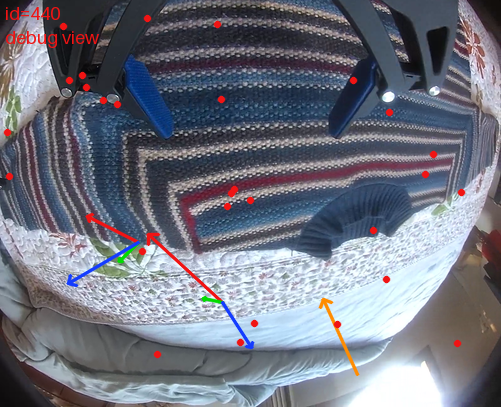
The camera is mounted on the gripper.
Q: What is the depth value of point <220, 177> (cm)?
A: It's about 16.8 cm away.
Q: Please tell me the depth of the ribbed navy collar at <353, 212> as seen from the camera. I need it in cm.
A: Its depth is about 20.6 cm.
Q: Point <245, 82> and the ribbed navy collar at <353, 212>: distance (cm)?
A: My estimate is 18.4 cm.
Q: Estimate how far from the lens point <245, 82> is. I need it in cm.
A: About 12.9 cm from the camera.
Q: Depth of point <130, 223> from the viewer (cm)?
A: Estimated at 17.6 cm.
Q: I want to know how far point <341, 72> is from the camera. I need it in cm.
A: 12.9 cm.
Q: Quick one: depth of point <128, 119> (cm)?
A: I'd estimate 12.7 cm.
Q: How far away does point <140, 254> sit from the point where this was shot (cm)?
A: Looks like 20.5 cm.
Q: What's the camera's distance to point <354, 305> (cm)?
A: That's 39.3 cm.
